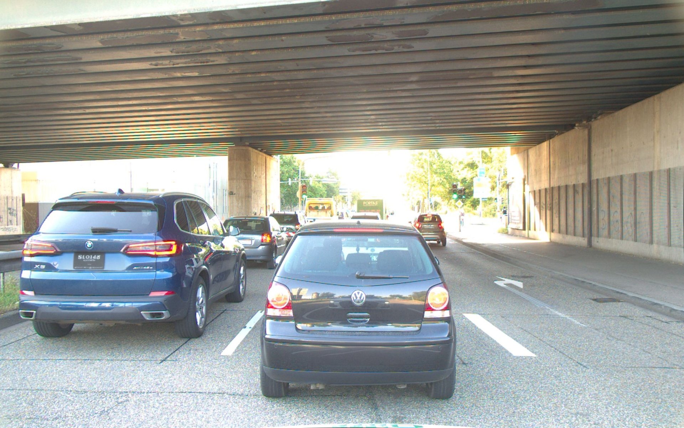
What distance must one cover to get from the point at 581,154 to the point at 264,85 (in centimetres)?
1311

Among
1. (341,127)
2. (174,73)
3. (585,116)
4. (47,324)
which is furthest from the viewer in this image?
(341,127)

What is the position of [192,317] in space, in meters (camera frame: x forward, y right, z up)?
(6.75, -1.82, -1.20)

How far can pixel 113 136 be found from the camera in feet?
92.8

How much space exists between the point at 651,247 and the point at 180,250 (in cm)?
1488

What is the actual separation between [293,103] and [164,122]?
6.48 m

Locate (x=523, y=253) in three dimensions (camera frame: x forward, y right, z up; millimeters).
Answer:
(20169, 6162, -1429)

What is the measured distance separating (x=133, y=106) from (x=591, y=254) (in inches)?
631

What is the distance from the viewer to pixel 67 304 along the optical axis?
241 inches

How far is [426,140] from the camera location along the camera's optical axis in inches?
1247

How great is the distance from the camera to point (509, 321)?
8.40 metres

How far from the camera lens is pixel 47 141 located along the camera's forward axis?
95.8 ft

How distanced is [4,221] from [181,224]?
40.4 metres

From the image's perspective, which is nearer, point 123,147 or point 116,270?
point 116,270

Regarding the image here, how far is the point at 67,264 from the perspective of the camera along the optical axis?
20.0ft

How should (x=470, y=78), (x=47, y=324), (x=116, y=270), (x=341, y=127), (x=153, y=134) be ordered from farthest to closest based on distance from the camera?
(x=153, y=134) → (x=341, y=127) → (x=470, y=78) → (x=47, y=324) → (x=116, y=270)

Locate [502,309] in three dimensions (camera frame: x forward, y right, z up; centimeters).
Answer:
(963, 258, -158)

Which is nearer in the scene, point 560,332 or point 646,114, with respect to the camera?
point 560,332

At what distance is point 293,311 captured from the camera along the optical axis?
14.8 ft

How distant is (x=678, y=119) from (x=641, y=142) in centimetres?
226

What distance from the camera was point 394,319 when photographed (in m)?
4.37

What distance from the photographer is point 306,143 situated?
31.9 metres
